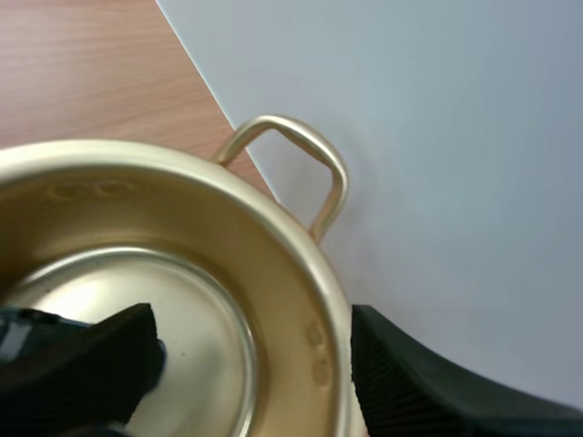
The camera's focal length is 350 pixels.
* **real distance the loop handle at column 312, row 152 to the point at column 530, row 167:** 7 centimetres
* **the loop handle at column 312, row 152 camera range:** 14 centimetres
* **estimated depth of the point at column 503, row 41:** 10 centimetres
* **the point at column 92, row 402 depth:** 8 centimetres
